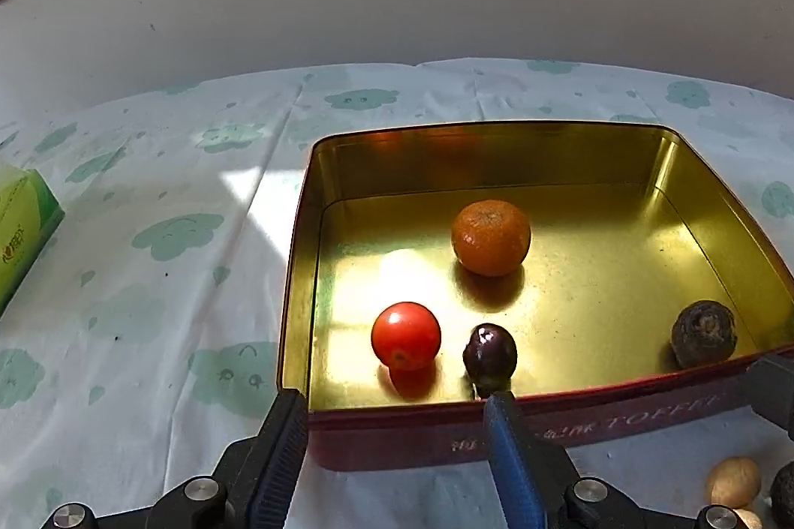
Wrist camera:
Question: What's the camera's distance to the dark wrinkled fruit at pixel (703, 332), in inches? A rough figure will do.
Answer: 7 inches.

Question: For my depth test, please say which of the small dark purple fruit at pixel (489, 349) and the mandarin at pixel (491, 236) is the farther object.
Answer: The mandarin is further away.

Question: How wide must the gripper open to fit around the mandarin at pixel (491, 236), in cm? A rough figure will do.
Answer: 4 centimeters, roughly.

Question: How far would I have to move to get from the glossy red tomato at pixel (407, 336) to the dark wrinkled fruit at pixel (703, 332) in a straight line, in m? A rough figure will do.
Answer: My estimate is 0.14 meters.

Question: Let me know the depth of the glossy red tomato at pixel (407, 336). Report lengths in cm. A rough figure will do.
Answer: About 19 centimeters.

